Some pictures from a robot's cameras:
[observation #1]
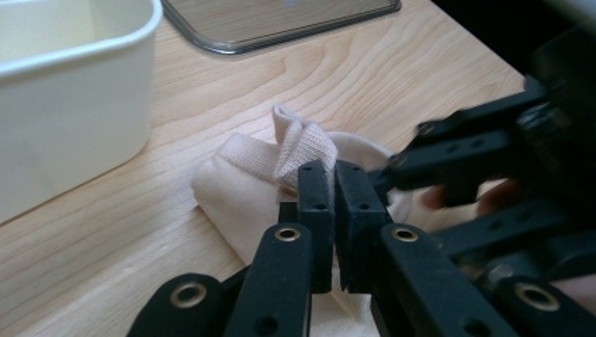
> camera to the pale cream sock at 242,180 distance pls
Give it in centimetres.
around 13.3 centimeters
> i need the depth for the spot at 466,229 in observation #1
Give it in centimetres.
around 10.6 centimeters
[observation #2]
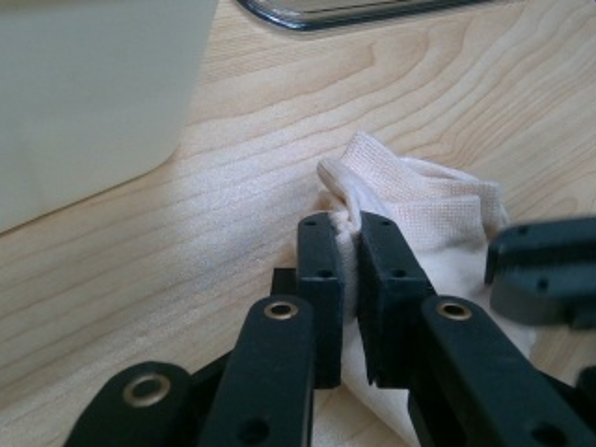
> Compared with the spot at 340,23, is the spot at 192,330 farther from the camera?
no
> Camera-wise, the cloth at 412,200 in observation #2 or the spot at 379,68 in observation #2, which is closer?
the cloth at 412,200 in observation #2
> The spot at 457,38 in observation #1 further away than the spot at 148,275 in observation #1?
yes
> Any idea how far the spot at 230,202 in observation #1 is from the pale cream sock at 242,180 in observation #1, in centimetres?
around 1.1 centimeters
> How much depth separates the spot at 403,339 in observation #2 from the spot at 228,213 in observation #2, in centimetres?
around 6.4 centimeters
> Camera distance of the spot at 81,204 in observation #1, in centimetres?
around 13.8 centimeters
